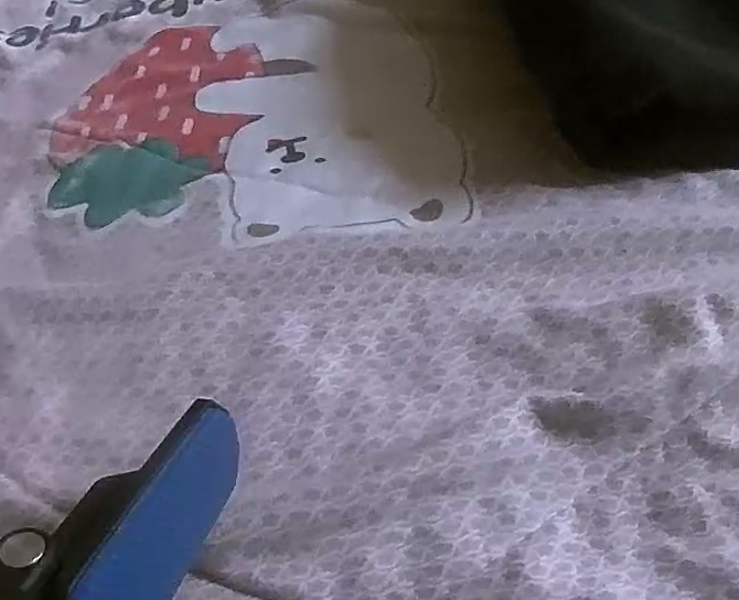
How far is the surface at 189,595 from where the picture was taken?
0.130 m
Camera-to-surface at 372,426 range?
0.149 m
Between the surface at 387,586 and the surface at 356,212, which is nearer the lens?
the surface at 387,586
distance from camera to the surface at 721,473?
0.136 m
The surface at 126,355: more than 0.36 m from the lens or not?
no
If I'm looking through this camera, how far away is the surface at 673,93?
0.169 m
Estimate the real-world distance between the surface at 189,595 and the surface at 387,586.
0.042 m
